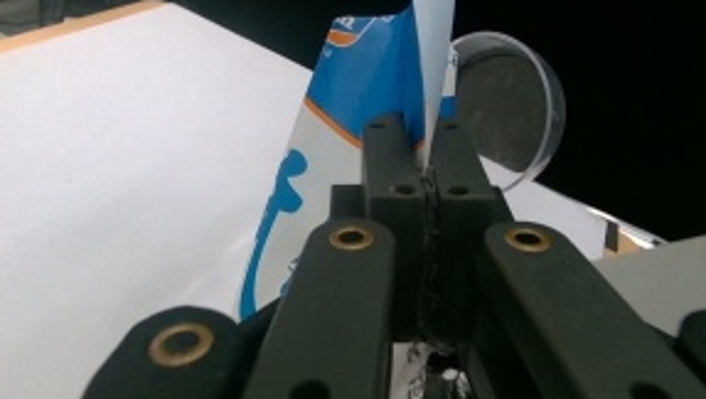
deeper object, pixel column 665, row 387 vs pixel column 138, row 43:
pixel column 138, row 43
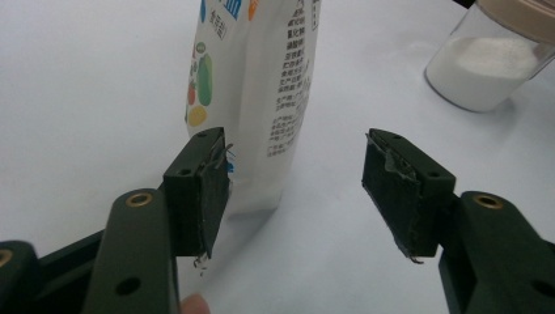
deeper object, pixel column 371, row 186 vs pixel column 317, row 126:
pixel column 317, row 126
